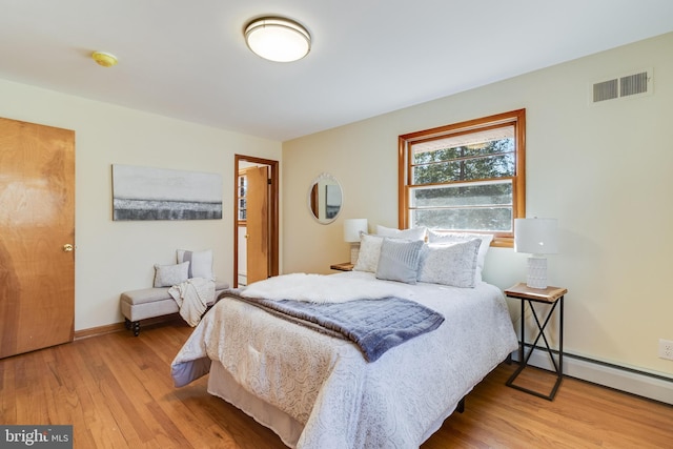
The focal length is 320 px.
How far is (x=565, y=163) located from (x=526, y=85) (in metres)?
0.76

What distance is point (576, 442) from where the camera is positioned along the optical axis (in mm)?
1778

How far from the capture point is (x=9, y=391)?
2.26 meters

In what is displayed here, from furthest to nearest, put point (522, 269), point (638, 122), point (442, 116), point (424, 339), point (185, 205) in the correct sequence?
point (185, 205)
point (442, 116)
point (522, 269)
point (638, 122)
point (424, 339)

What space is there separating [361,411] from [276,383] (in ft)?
1.71

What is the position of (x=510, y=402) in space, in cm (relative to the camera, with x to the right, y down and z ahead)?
(119, 121, 218)

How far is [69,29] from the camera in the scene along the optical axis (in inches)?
83.4

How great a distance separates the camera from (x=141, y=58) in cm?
248

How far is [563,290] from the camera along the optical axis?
2436 millimetres

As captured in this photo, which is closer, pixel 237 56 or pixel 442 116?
pixel 237 56

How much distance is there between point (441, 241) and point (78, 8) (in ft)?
10.2

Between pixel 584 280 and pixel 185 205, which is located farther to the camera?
pixel 185 205

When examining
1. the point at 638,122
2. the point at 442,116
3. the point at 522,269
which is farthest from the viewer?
the point at 442,116

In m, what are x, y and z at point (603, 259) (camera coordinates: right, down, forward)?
(2.01, 0.26, 2.41)

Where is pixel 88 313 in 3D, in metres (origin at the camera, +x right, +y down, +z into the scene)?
(-2.61, 0.94, 3.37)

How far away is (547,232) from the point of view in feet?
7.72

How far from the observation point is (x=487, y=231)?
3.04 m

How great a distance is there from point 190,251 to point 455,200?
10.5 ft

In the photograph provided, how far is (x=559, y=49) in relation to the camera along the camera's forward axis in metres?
2.38

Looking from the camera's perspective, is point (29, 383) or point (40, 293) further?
point (40, 293)

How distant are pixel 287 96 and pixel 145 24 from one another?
1.39 meters

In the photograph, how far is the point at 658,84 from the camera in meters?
2.21

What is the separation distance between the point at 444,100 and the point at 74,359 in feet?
13.9
